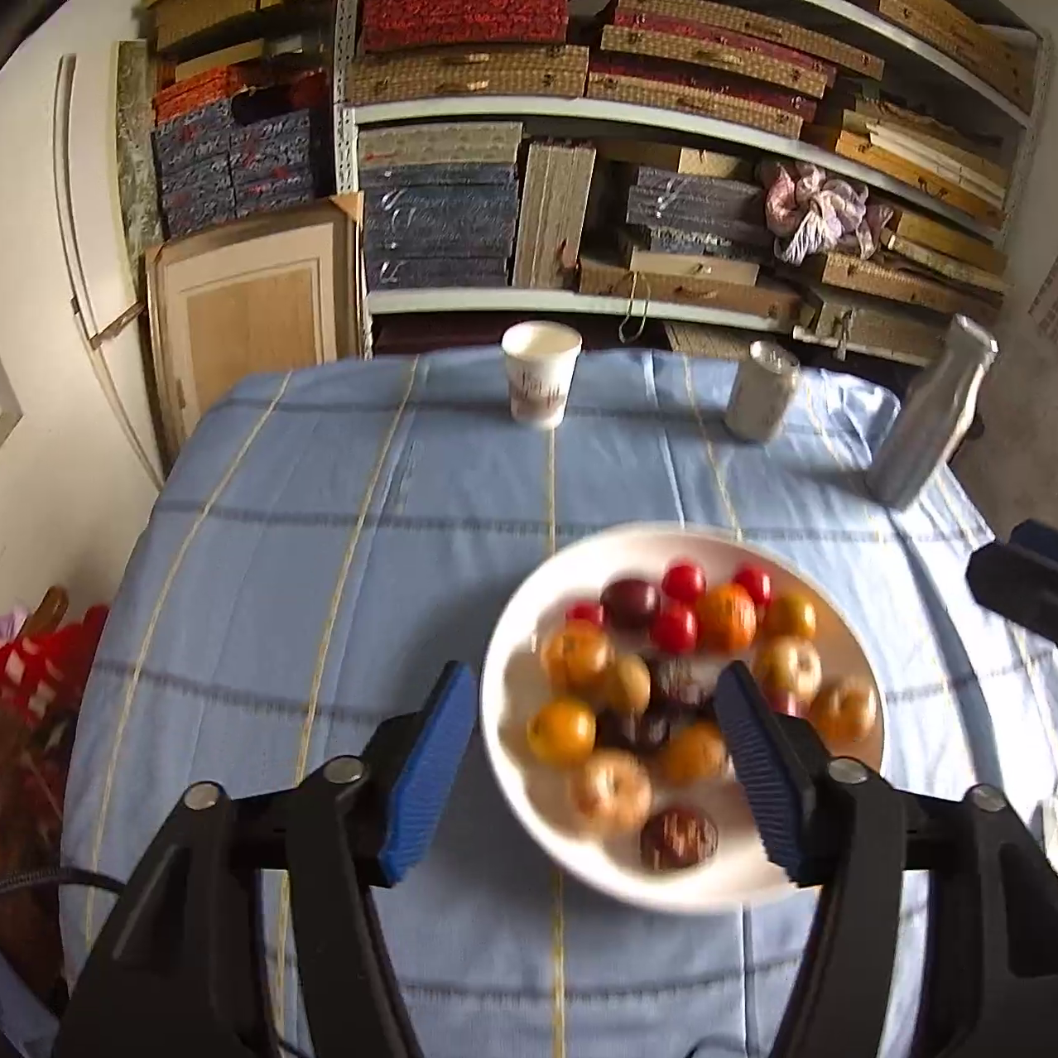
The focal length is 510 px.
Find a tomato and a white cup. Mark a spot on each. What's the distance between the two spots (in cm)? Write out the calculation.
Tomato: pixel (673, 633), depth ~ 30.1 cm
White cup: pixel (540, 349), depth ~ 45.9 cm
Gap in the image plane ~ 26.0 cm
Depth gap = 45.9 - 30.1 = 15.8 cm
Distance = sqrt(gap in the image plane**2 + depth gap**2) = sqrt(26.0**2 + 15.8**2) = 30.4 cm
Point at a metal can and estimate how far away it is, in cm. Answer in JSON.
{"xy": [769, 375], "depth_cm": 45.1}
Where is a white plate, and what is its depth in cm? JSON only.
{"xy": [737, 876], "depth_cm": 22.6}
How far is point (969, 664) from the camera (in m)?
0.337
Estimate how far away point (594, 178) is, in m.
1.083
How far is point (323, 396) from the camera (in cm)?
48.3
